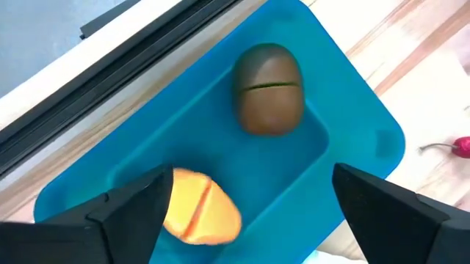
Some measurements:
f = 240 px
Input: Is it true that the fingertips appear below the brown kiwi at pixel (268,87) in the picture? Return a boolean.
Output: true
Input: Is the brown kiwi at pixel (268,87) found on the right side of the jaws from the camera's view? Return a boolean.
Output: true
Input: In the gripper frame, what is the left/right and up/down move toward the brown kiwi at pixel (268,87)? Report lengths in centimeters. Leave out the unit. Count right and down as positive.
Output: (1.0, -3.1)
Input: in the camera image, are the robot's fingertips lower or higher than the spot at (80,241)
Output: higher
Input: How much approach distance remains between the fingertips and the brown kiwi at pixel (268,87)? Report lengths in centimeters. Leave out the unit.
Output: 5.9
